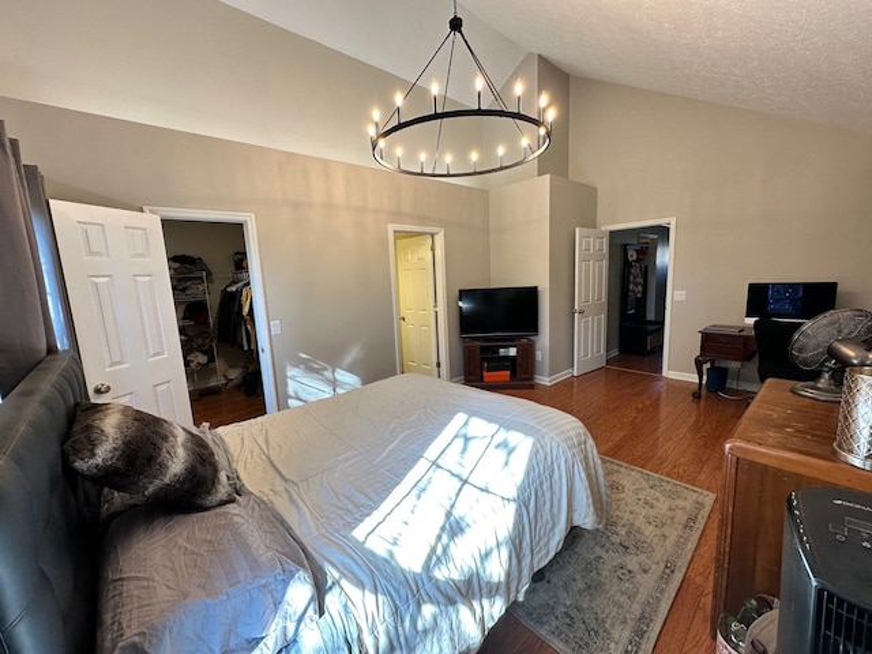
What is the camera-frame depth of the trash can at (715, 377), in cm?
388.1
